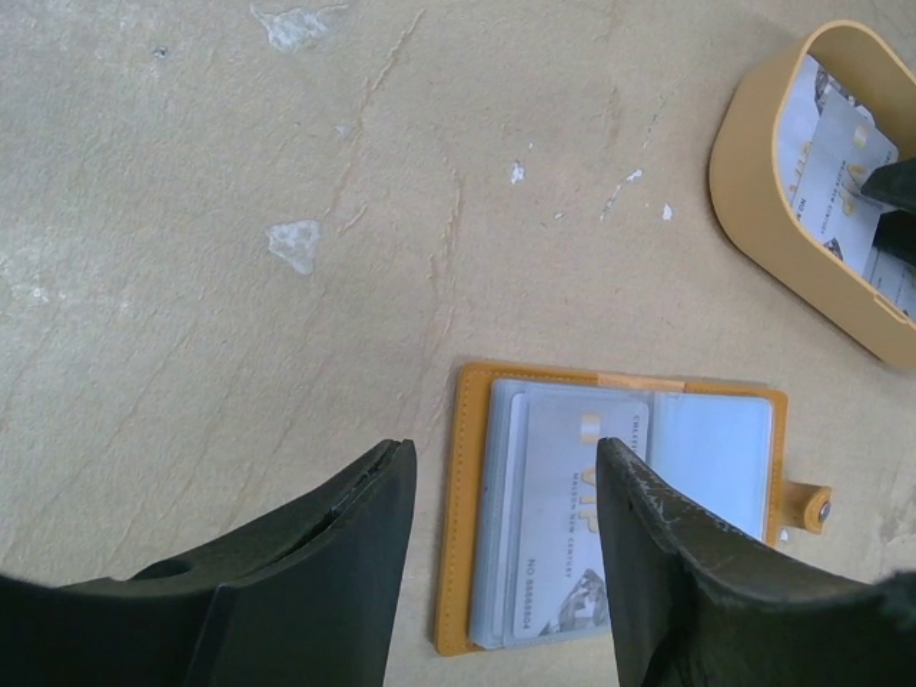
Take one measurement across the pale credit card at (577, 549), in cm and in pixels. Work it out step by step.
True span ≈ 8.7 cm
Endpoints: (572, 632), (588, 396)
Span in pixels = √((588 - 572)² + (632 - 396)²) = 237 px
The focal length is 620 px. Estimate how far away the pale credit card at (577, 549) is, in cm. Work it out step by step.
Depth = focal length × true span / span in pixels = 620 × 8.7 / 237 = 22.8 cm
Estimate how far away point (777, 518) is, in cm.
28.3
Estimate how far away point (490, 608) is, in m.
0.212
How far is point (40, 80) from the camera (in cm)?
16.8
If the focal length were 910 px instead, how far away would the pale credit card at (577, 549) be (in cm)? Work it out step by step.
Depth = focal length × true span / span in pixels = 910 × 8.7 / 237 = 33.4 cm
